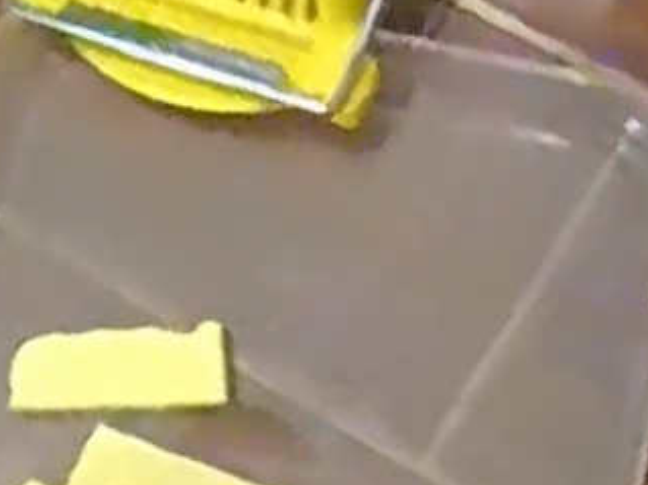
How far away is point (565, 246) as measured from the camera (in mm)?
508

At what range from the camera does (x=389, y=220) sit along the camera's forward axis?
0.528 meters

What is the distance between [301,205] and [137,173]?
0.056 meters

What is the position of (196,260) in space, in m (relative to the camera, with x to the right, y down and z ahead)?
(-0.042, 0.006, 0.530)

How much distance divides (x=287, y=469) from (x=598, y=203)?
0.437ft

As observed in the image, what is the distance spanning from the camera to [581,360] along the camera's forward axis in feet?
1.622

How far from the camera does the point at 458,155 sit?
527 mm

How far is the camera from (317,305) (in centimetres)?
52.2

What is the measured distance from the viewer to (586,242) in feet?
1.659

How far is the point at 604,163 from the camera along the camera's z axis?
20.15 inches

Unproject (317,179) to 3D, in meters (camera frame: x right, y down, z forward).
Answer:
(-0.002, -0.021, 0.535)

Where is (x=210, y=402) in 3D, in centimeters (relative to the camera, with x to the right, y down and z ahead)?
(-3.6, 5.1, 50.5)

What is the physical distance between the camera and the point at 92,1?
0.530m

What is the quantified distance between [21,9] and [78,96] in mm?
33

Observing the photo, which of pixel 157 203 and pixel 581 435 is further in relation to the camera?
pixel 157 203

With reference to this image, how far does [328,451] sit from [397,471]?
0.023m

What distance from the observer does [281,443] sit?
19.77 inches

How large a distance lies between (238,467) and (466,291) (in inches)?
3.69
